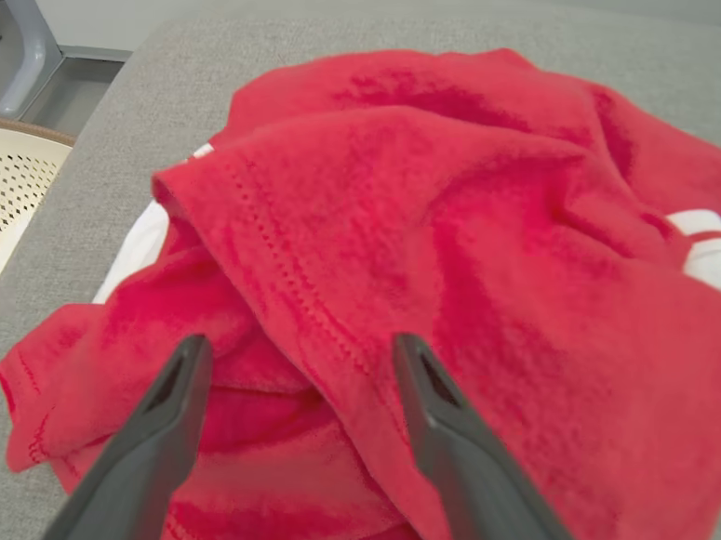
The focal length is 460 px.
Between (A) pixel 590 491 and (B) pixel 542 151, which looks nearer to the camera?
(A) pixel 590 491

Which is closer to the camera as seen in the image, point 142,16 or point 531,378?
point 531,378

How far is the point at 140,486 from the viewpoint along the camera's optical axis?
0.062 metres

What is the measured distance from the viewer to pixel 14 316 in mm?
175

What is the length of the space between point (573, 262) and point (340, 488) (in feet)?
0.271

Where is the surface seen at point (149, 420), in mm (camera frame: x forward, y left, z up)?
(74, 36, -26)

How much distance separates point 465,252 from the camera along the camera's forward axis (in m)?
0.116

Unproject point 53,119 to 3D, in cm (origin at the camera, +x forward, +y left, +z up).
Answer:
(70.1, 49.0, 24.4)

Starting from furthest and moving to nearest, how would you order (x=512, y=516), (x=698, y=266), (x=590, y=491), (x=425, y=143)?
1. (x=698, y=266)
2. (x=425, y=143)
3. (x=590, y=491)
4. (x=512, y=516)

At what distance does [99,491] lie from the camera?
60 millimetres

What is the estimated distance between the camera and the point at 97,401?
11.0cm

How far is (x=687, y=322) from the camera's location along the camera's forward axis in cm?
11.0

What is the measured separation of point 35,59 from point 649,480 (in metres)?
0.878

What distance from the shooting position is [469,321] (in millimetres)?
111

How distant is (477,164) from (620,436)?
0.233 feet

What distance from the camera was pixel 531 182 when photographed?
0.129 metres

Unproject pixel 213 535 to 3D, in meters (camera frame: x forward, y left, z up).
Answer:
(0.119, 0.041, -0.076)

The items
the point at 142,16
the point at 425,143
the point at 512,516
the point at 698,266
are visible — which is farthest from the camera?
the point at 142,16

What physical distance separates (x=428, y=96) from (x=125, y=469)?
120 millimetres

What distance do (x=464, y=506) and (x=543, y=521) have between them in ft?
0.037

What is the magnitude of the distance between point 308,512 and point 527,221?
98 mm

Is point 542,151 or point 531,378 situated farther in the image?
point 542,151

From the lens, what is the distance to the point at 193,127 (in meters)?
0.231
